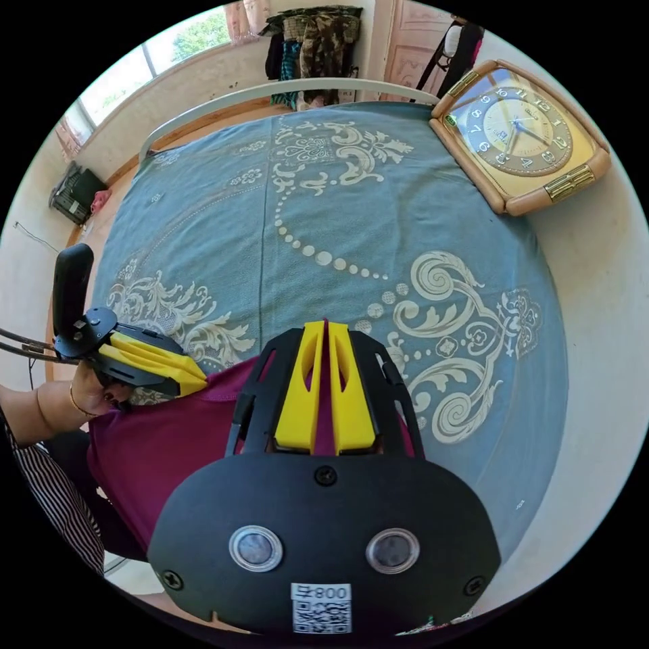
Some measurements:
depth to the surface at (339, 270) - 206 mm
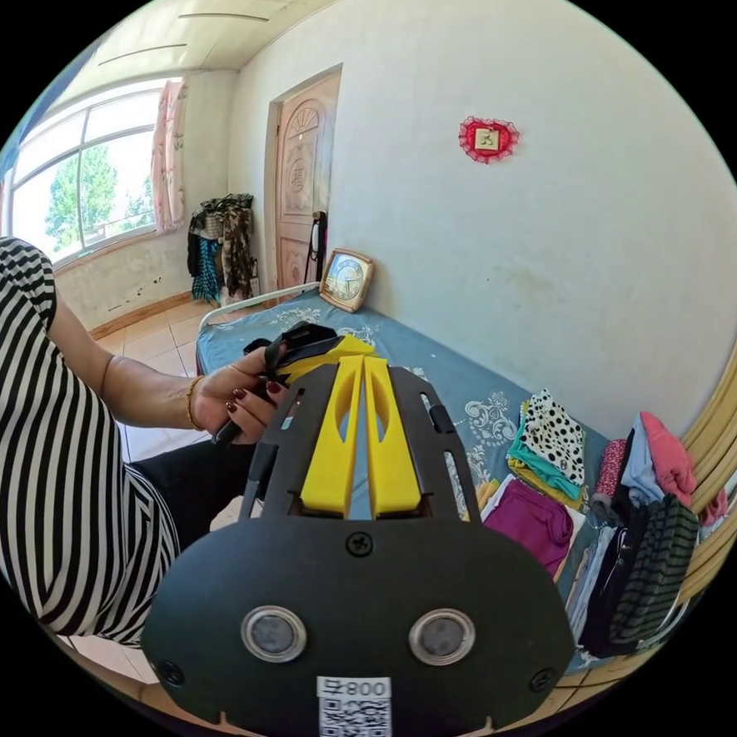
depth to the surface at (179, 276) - 2335 mm
